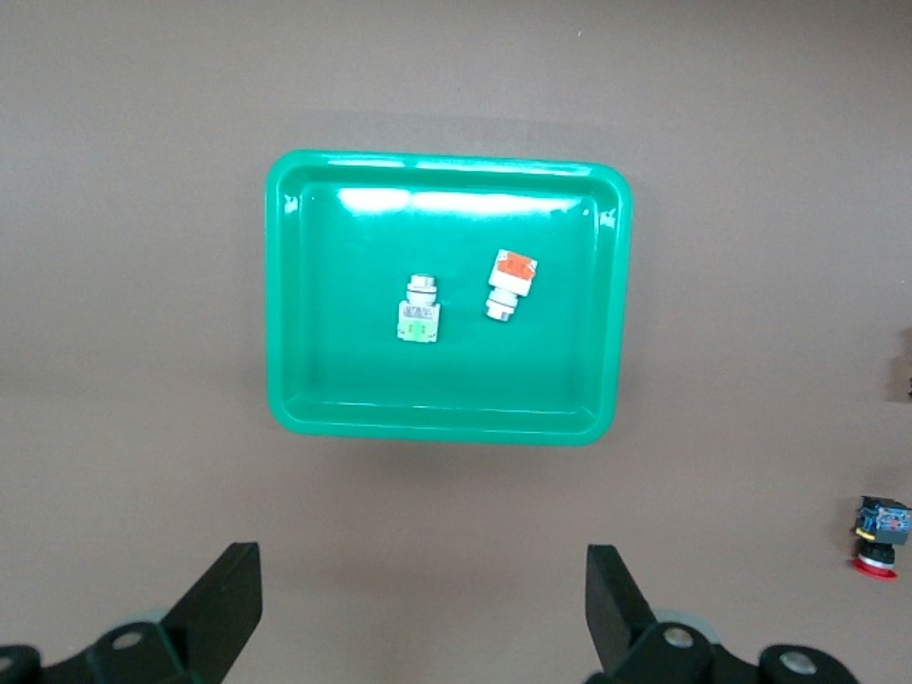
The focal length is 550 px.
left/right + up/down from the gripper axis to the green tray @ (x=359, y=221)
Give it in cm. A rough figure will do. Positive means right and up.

-9, 15

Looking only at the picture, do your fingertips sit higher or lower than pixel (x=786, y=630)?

higher

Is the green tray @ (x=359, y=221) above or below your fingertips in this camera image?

above

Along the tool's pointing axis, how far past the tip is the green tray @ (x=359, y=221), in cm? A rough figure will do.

38

